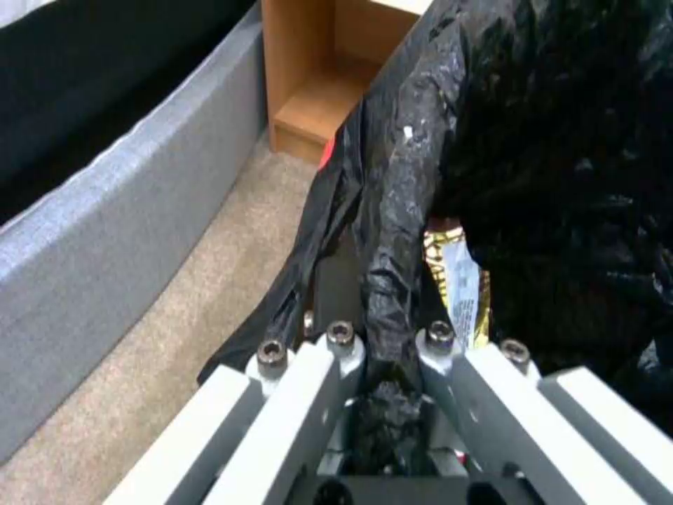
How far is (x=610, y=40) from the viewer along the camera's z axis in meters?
0.156

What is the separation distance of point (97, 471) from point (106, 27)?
400 mm

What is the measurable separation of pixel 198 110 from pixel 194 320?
0.242 meters

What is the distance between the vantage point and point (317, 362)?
8.5cm

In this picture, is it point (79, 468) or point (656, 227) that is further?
point (79, 468)

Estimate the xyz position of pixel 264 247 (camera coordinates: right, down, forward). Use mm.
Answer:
(-127, -5, 610)

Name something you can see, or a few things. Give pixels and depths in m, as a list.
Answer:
- wrapper (456,280): 0.236 m

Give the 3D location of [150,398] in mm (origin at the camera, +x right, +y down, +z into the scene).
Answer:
(-251, 148, 458)

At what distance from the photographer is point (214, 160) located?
591 millimetres

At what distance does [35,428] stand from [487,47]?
0.566 metres

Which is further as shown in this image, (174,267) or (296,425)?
(174,267)

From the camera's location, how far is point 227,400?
0.076m

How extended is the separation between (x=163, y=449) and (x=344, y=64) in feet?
2.797

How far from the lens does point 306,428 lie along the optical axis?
73 mm

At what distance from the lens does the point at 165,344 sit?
500mm

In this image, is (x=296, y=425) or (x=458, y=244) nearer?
(x=296, y=425)

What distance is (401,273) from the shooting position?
10.0cm

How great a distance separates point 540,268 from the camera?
22.5 cm
